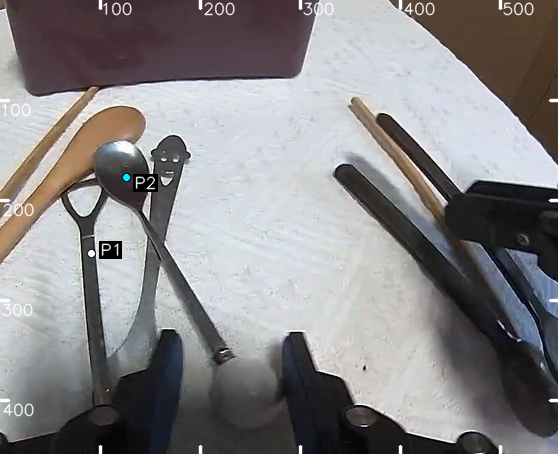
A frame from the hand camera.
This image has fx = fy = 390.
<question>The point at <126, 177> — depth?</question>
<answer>15.8 cm</answer>
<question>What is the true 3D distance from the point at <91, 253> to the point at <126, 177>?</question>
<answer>3.8 cm</answer>
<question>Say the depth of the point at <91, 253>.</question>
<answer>14.0 cm</answer>
